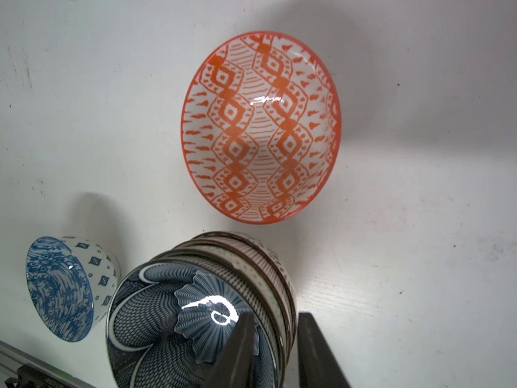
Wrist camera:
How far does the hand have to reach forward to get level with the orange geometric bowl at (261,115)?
13.9 centimeters

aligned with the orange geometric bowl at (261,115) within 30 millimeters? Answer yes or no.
No

